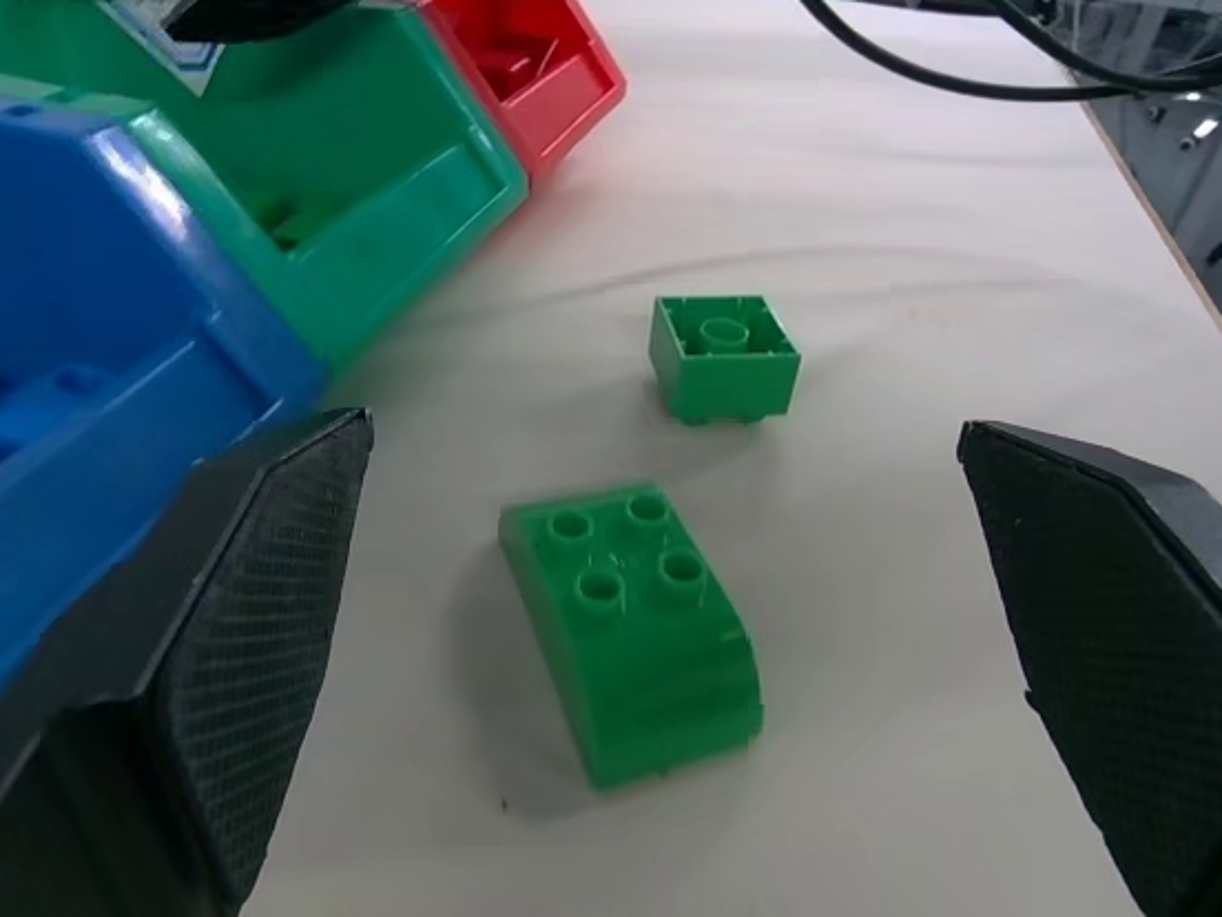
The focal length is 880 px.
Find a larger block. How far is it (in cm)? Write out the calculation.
Pixel: (627, 630)
Edges: (588, 494), (688, 759)
Size in the image = sqrt((688 - 588)**2 + (759 - 494)**2) = 283 px
Actual size ~ 4.9 cm
Distance = focal length * actual size / size in the image = 880 * 4.9 / 283 = 15.2 cm
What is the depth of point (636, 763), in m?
0.135
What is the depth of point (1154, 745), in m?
0.068
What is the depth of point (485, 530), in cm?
17.8
